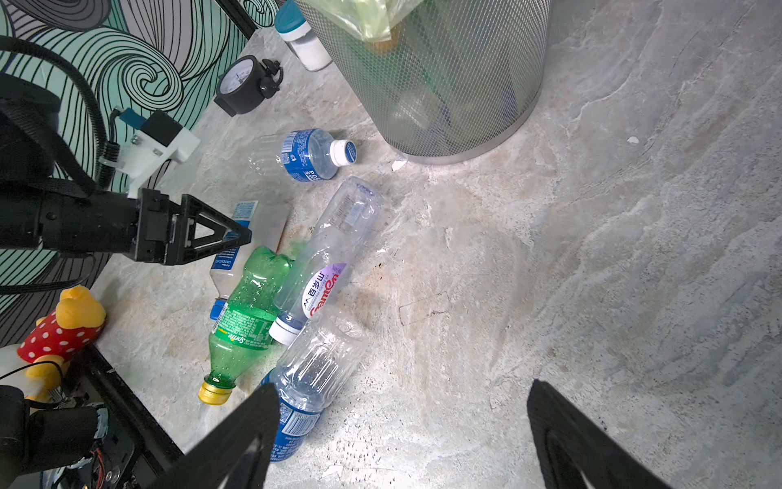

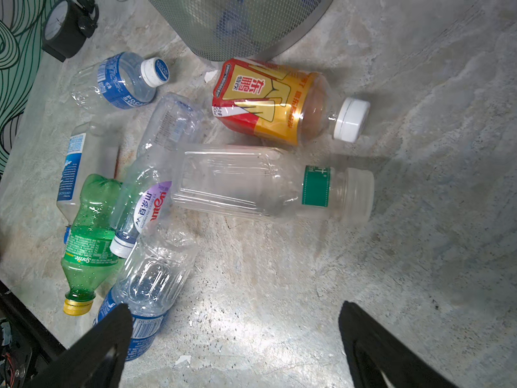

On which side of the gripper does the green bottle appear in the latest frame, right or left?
Left

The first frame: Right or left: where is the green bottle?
Left

